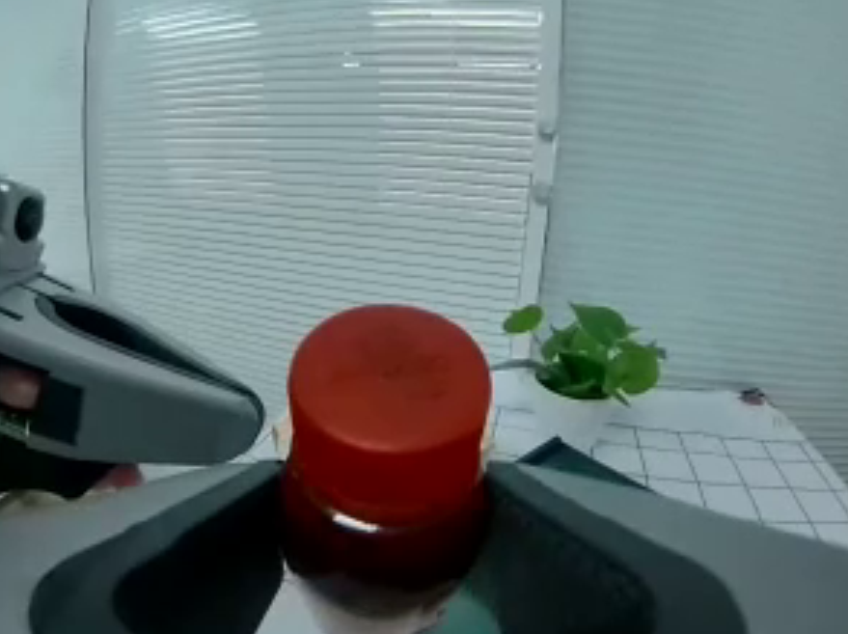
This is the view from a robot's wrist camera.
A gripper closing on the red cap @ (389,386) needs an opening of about 3 cm.
